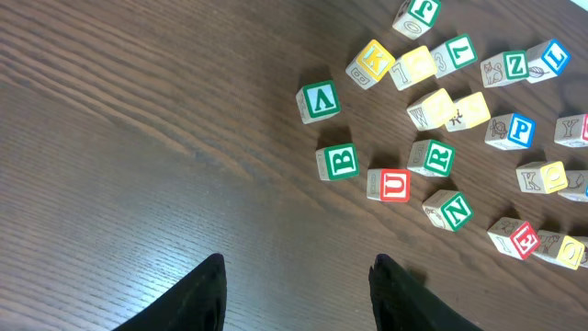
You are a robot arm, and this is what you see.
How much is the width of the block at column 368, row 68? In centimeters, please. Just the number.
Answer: 4.0
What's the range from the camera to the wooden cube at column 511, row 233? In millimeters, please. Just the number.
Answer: 307
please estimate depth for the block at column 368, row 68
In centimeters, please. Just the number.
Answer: 27.8
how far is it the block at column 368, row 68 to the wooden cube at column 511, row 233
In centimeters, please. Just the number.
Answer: 22.6
